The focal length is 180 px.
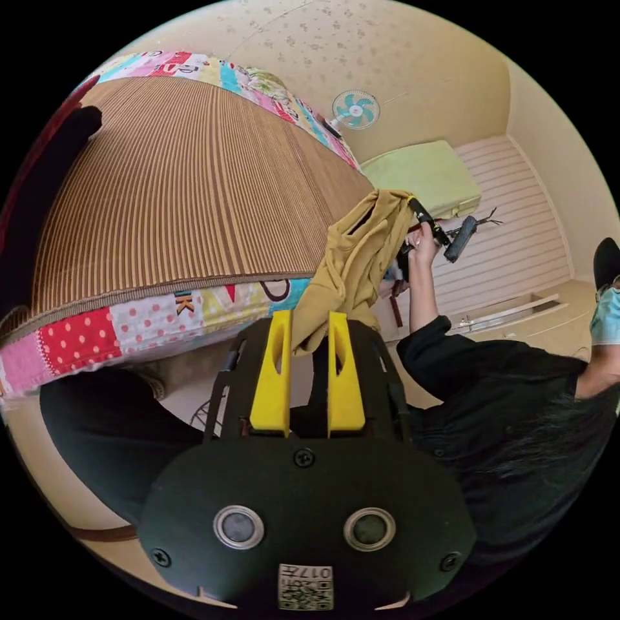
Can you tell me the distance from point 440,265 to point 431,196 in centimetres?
101.1

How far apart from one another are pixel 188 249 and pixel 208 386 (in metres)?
0.776

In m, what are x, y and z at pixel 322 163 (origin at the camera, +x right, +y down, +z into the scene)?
(0.049, -0.742, 0.697)

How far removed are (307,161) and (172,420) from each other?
94.0 cm

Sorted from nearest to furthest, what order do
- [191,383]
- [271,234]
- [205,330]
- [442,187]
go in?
[205,330]
[271,234]
[191,383]
[442,187]

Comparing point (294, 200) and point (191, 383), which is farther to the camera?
point (191, 383)

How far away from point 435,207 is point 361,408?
8.572 feet

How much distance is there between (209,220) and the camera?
25.4 cm

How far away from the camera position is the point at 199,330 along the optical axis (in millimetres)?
243

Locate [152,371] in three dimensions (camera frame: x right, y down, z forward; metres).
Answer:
(-0.704, 0.237, 0.595)

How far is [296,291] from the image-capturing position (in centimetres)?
38.3

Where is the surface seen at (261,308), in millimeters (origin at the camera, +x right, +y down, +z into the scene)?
(-92, -15, 320)

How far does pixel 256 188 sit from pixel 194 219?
0.639 feet

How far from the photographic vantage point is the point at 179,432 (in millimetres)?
217

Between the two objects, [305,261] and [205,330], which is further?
[305,261]

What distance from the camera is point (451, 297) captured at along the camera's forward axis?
7.432ft

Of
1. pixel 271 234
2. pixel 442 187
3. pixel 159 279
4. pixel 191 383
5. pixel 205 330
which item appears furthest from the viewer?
pixel 442 187

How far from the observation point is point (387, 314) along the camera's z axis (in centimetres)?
271.2

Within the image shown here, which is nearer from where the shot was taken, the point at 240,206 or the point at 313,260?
the point at 240,206

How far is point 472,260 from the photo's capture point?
1.910 meters

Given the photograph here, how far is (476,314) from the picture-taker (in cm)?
193.1

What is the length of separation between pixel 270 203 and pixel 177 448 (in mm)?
500

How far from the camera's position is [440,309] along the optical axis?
2.370 meters
